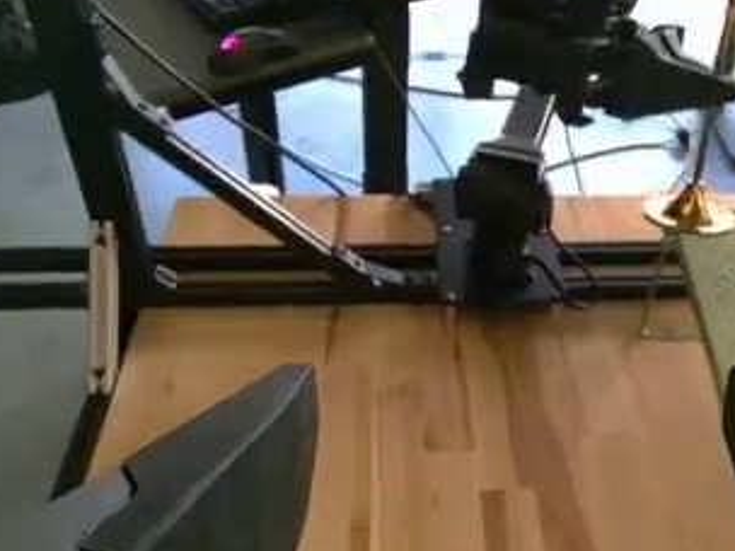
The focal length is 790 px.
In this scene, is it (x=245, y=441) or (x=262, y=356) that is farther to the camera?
(x=262, y=356)

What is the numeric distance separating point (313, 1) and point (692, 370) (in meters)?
0.781

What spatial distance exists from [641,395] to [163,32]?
2.729ft

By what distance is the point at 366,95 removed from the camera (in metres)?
1.253

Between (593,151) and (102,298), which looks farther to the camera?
(593,151)

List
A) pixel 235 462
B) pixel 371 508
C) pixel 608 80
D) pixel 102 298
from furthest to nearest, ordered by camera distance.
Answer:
pixel 102 298
pixel 371 508
pixel 608 80
pixel 235 462

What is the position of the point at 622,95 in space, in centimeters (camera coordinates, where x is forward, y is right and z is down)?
(53.6, 18.1, -12.8)

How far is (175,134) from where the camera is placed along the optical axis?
693 millimetres

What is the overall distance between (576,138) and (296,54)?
72.10 inches

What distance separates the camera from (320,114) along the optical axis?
2533 millimetres

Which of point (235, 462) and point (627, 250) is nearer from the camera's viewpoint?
point (235, 462)

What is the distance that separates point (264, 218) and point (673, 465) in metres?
0.426

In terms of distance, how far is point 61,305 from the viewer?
2.685ft

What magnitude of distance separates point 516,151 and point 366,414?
0.278m

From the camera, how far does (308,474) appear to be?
0.103m

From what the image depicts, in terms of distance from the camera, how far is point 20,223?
2298mm

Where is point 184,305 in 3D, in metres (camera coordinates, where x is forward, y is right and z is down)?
(0.820, -0.181, 0.030)

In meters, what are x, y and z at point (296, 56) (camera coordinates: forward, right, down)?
(1.104, -0.095, -0.304)

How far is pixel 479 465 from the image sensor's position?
0.659 m

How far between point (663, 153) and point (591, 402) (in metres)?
2.164

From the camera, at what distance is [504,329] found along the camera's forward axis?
2.558 feet

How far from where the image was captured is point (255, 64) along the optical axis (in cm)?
107.5

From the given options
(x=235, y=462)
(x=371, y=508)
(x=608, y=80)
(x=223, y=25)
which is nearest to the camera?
(x=235, y=462)
